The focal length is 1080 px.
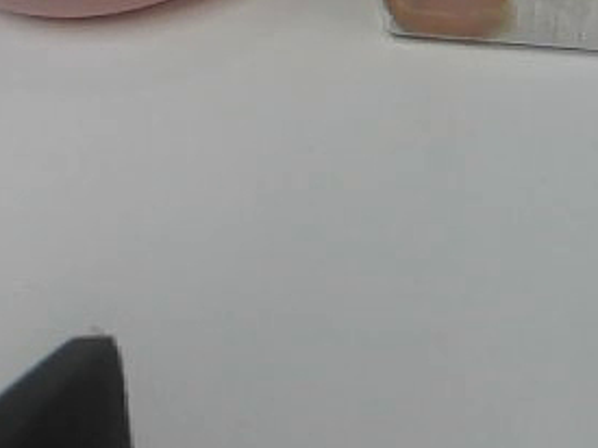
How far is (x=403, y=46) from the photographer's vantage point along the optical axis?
1.550 feet

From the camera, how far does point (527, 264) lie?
0.400 metres

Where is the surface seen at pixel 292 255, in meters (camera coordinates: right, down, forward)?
(-0.002, 0.012, 0.420)

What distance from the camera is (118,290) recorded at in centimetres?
42.4

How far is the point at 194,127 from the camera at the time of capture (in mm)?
464

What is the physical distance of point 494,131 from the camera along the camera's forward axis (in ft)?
1.437

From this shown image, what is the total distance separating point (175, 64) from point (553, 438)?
0.235 metres

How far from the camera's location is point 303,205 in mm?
433

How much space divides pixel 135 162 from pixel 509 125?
155mm

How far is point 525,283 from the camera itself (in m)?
0.396

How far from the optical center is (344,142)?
1.466 feet

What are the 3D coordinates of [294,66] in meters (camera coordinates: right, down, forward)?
(-0.002, -0.069, 0.476)

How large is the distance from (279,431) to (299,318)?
4.3 cm

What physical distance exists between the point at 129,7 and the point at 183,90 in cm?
5.0

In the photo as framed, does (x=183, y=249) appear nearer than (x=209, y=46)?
Yes

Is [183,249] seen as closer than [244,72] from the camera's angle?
Yes

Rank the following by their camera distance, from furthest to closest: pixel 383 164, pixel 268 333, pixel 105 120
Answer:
1. pixel 105 120
2. pixel 383 164
3. pixel 268 333

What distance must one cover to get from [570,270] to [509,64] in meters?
0.106

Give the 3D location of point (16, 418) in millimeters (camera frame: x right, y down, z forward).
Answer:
(-24, 17, 102)

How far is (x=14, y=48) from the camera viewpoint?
1.667ft

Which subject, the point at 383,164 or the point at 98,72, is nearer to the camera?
the point at 383,164

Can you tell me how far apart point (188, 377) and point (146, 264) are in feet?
0.173

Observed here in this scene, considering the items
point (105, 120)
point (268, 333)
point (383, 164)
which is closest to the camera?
point (268, 333)
